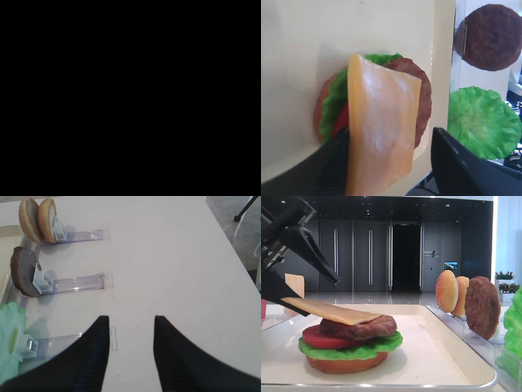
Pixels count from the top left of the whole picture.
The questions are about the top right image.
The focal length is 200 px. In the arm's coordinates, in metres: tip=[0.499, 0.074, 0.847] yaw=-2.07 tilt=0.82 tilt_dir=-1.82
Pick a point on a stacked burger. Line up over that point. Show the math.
Stacked burger: at (423, 100)
Going straight down, the gripper lands at: (388, 133)
Offset right in the picture ≈ 0.069 m
Offset up in the picture ≈ 0.005 m
Picture right, in the arm's axes = (cos(yaw), sin(yaw)) = (cos(-2.07), sin(-2.07)) = (-0.479, -0.878)
Picture up, in the arm's axes = (-sin(yaw), cos(yaw)) = (0.878, -0.479)
Move = offset right * picture right + offset up * picture up = 0.069 * (-0.479, -0.878) + 0.005 * (0.878, -0.479) = (-0.029, -0.063) m
New position = tip + move = (0.499, 0.074) + (-0.029, -0.063) = (0.470, 0.011) m
Length of the move = sqrt((-0.029)^2 + (-0.063)^2) = 0.069 m
Lined up to begin with (within 0.02 m)? 0.069 >= 0.02, so no
